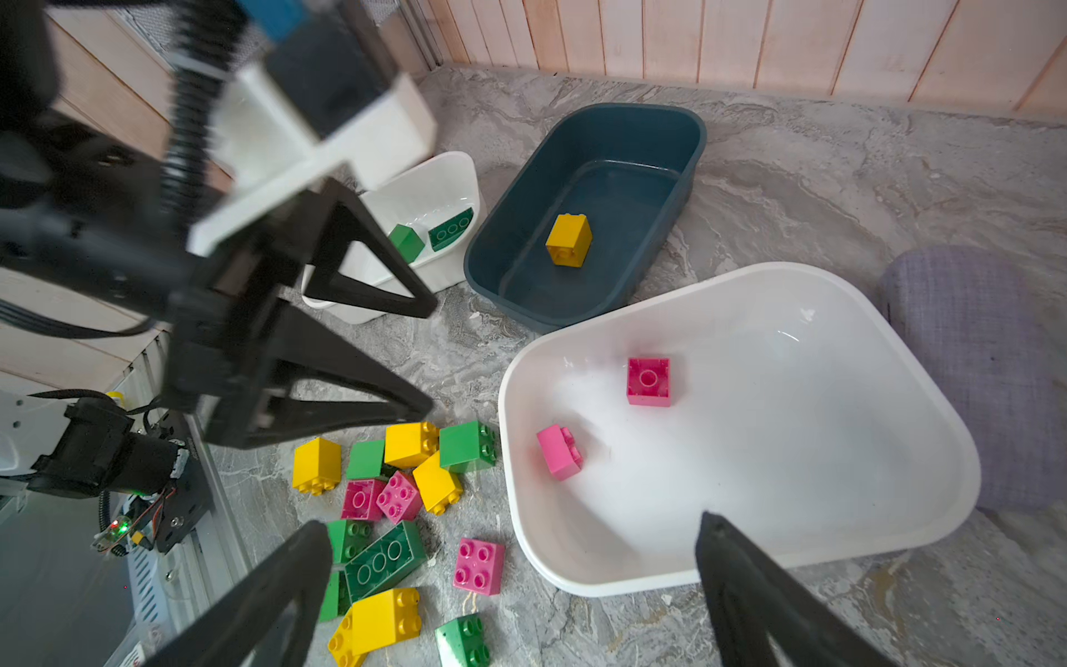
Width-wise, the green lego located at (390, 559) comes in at four centimetres.
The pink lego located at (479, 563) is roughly four centimetres across.
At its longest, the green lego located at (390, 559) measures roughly seven centimetres.
